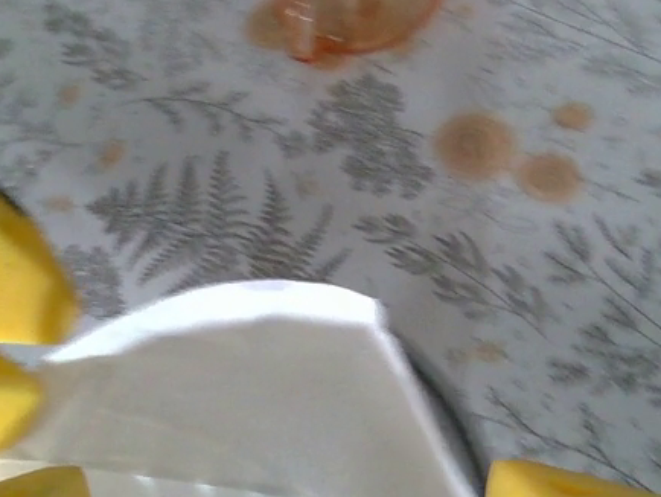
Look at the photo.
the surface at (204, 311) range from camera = 4.9 in
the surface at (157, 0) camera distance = 15.5 in
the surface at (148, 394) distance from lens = 5.3 in
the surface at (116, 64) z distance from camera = 14.9 in
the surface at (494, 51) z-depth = 13.7 in
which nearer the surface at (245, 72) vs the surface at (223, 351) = the surface at (223, 351)
